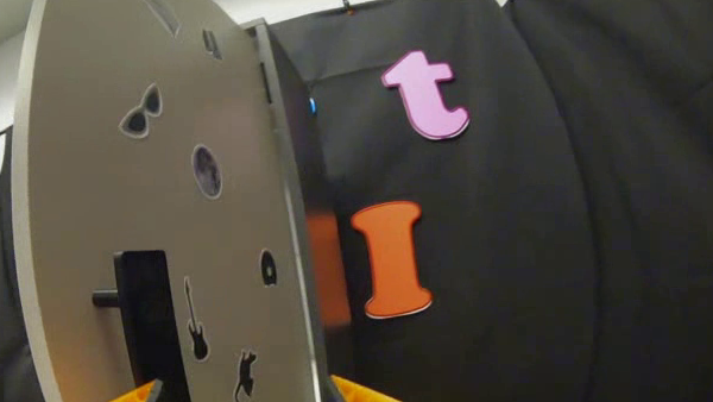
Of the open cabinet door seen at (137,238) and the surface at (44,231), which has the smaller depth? Going with the surface at (44,231).
